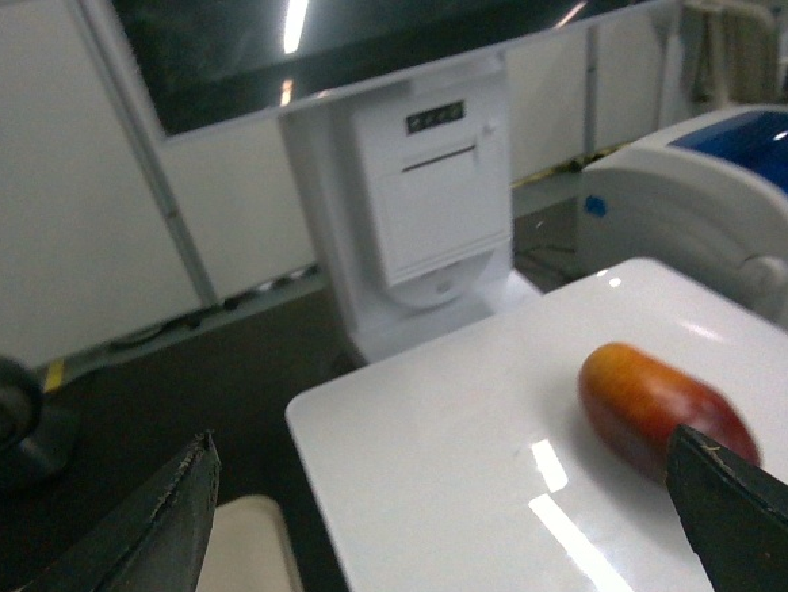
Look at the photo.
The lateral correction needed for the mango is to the right.
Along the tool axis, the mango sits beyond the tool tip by 164 mm.
